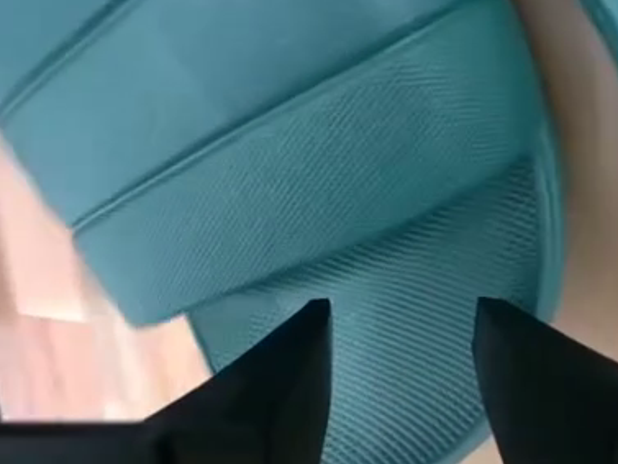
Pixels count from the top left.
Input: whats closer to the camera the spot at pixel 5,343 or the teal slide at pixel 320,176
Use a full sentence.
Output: Looking at the spot at pixel 5,343 and the teal slide at pixel 320,176, what sits nearer the lens is the teal slide at pixel 320,176.
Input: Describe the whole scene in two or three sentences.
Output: A close, slightly blurry view shows a teal item with a wide textured band over a ribbed surface, which looks like a slide sandal. It rests on a light, wood-like surface, and the edge of another teal item shows in the top right corner. Two black gripper fingers reach in from the bottom.
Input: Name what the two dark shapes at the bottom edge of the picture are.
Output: The gripper's fingers
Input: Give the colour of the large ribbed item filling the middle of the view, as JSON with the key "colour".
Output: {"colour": "teal"}
